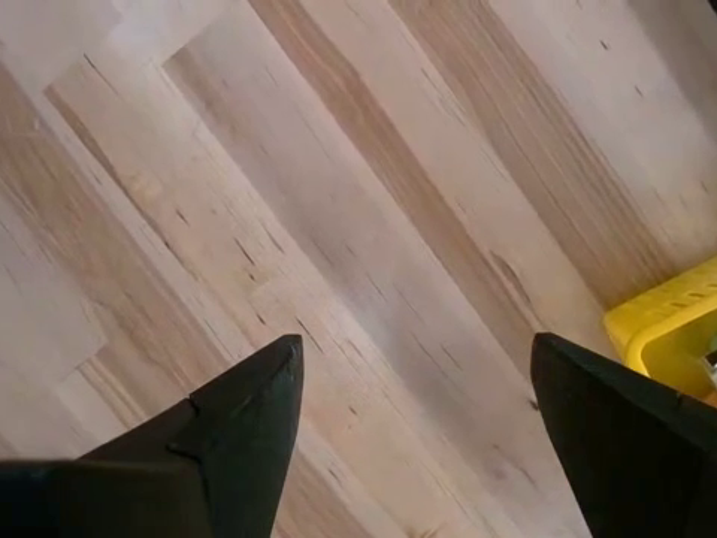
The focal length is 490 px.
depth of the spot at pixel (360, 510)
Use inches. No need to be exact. 9 inches
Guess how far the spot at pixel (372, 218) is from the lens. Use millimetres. 202 millimetres
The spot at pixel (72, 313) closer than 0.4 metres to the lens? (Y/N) Y
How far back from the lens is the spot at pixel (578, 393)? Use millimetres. 84 millimetres
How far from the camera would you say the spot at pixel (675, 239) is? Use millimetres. 194 millimetres
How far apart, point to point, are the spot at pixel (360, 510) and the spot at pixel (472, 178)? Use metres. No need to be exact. 0.16 metres
